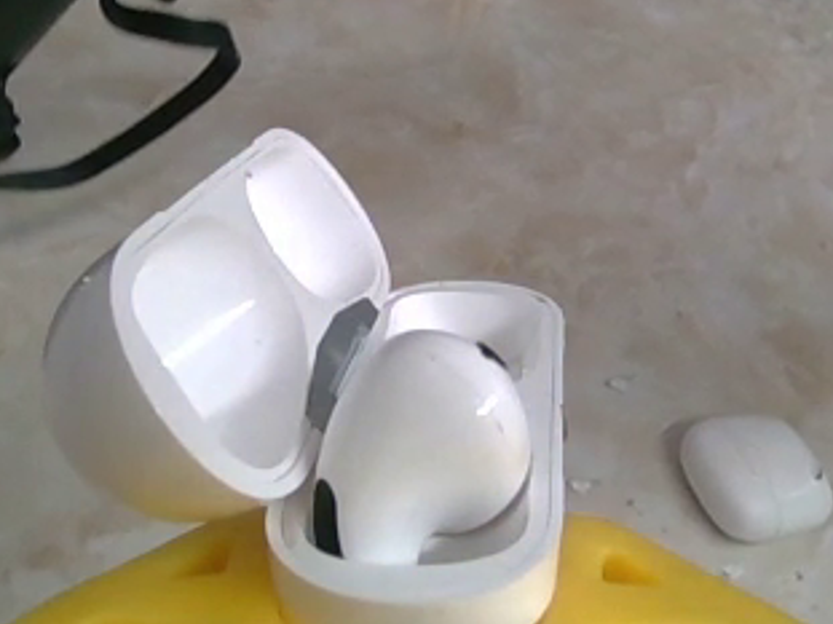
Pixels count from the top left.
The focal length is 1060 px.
If you kept only the pixel columns with index below width / 2, would the part of the white charging case at (183, 362) still be visible?
Answer: Yes
In normalised coordinates running from -1 at the left edge to +1 at the right edge, is the white charging case at (183, 362)'s horizontal coordinate negative or positive?
Answer: Negative
